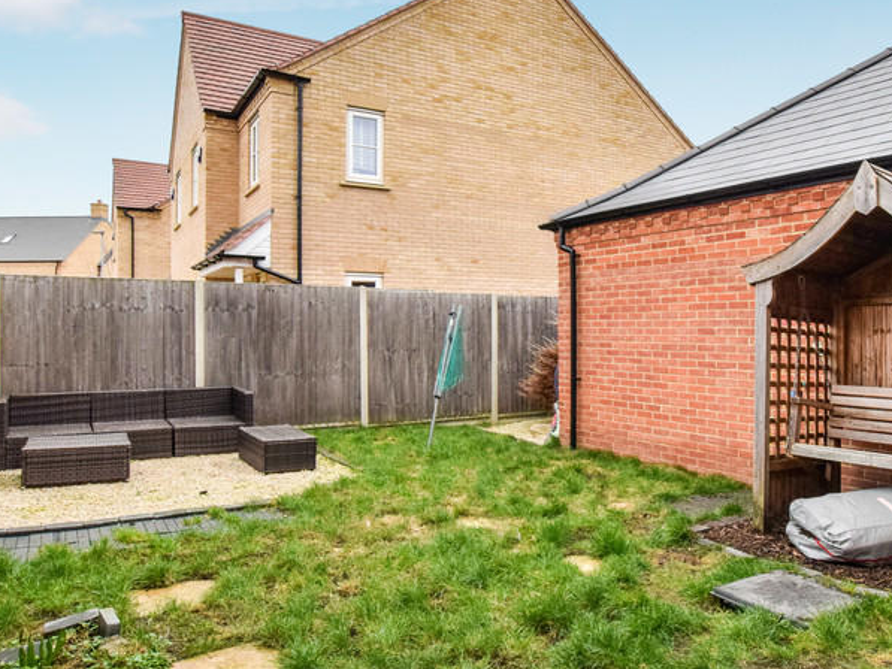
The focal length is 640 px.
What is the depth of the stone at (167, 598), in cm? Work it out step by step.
Edge pixels: (130, 604), (212, 588)
Actual size ≈ 39.0 cm
Size in the image = √((212 - 130)² + (604 - 588)²) = 84 px
Depth = focal length × actual size / size in the image = 640 × 39.0 / 84 = 297.1 cm
